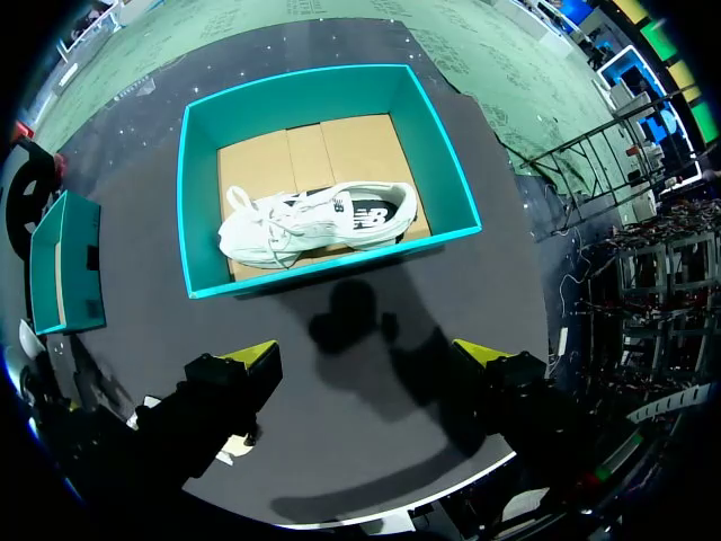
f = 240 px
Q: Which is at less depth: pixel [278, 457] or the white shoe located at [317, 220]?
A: white shoe located at [317, 220]
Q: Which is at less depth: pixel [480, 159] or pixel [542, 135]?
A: pixel [480, 159]
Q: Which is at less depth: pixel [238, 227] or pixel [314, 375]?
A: pixel [238, 227]
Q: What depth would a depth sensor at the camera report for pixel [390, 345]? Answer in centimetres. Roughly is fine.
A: 38
